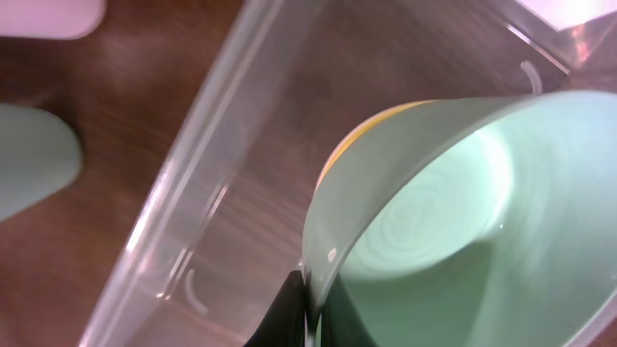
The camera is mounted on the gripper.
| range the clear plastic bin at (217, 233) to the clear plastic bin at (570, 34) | 0.269 m. |
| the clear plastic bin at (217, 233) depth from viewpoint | 0.230 m. |
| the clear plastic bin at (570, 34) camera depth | 0.195 m. |
